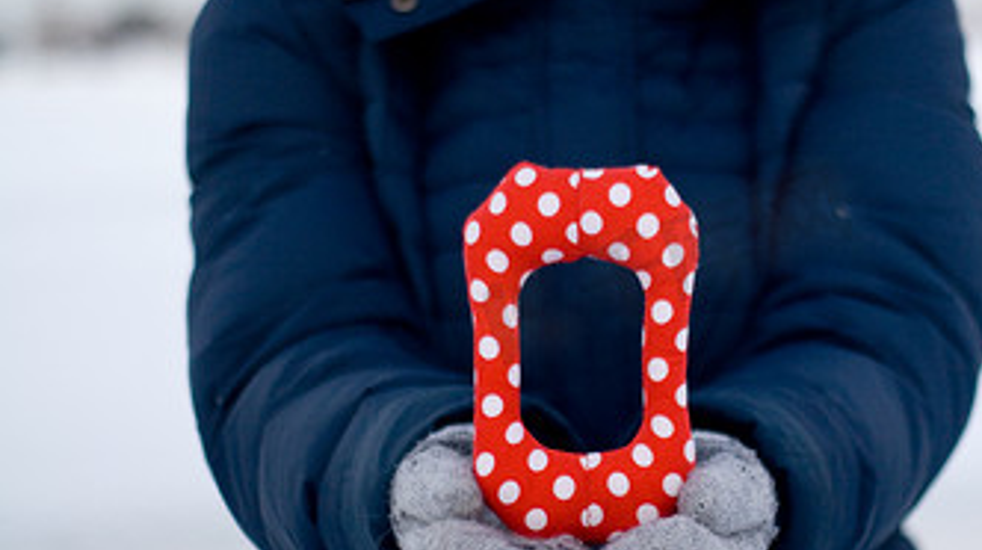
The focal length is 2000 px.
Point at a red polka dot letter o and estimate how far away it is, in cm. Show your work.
Pixel: (495, 291)
Edges: (581, 170), (581, 536)
Size in the image = 536 - 170 = 366 px
Physical size: about 19.7 cm
Depth = focal length * physical size / size in the image = 2000 * 19.7 / 366 = 107.7 cm
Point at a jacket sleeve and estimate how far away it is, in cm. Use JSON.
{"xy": [871, 282], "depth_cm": 132.7}
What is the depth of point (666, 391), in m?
1.083
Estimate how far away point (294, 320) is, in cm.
132.2
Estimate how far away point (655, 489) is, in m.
1.073
